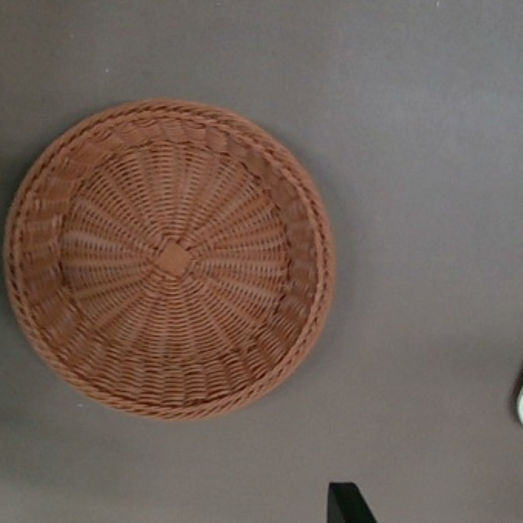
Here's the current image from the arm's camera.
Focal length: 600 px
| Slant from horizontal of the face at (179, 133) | 42 degrees |
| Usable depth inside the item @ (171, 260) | 1.6 inches |
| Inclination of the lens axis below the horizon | 76 degrees |
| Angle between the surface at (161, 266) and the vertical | 89 degrees |
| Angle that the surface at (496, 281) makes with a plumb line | 90 degrees |
